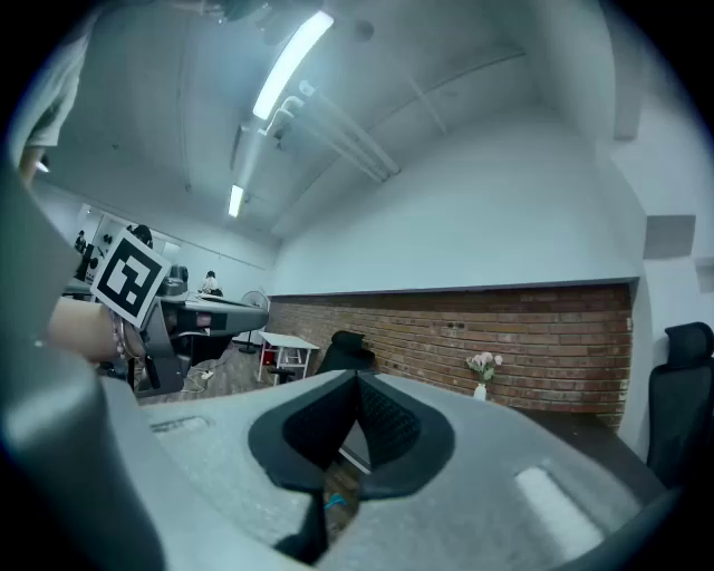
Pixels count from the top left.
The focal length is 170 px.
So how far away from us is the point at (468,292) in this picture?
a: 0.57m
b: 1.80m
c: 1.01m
c: 1.01m
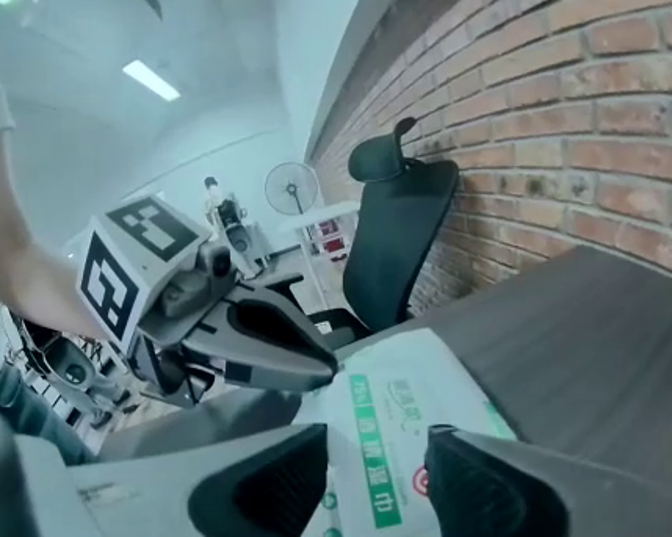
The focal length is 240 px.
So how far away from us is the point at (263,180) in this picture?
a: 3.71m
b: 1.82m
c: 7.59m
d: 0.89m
a: 3.71m
